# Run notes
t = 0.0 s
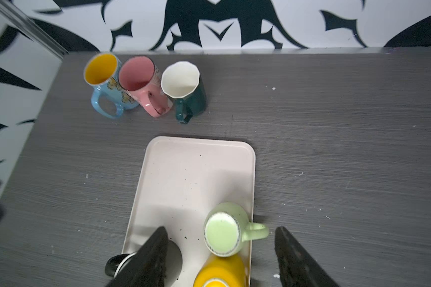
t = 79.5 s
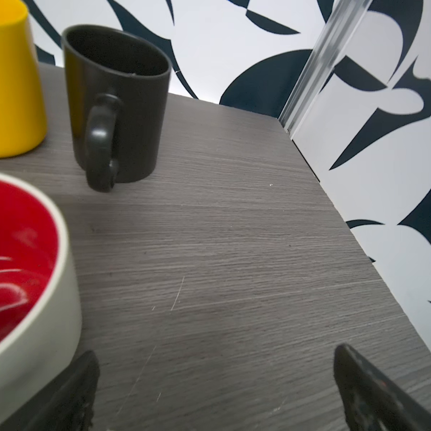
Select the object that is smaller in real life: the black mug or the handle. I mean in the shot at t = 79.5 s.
the handle

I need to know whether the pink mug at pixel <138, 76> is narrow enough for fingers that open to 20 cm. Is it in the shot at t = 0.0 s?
yes

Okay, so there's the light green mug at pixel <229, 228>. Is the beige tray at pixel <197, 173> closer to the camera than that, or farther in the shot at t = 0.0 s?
farther

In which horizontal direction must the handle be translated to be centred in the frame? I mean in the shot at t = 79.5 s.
right

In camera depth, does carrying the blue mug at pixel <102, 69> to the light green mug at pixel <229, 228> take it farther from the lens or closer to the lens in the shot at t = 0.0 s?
closer

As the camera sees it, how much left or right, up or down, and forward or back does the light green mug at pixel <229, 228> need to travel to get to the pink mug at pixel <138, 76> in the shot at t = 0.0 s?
20.6 cm to the left, 26.8 cm up, 14.0 cm forward

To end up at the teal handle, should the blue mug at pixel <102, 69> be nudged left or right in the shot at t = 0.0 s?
right

